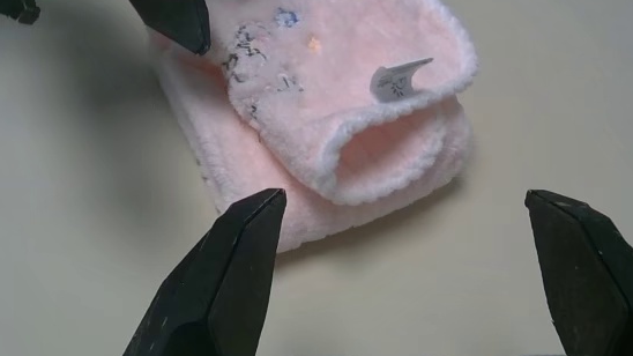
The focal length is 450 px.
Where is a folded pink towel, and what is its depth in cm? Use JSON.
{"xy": [327, 117], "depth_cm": 19.0}
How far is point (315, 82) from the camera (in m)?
0.204
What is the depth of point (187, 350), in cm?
7.4
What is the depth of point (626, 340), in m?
0.077
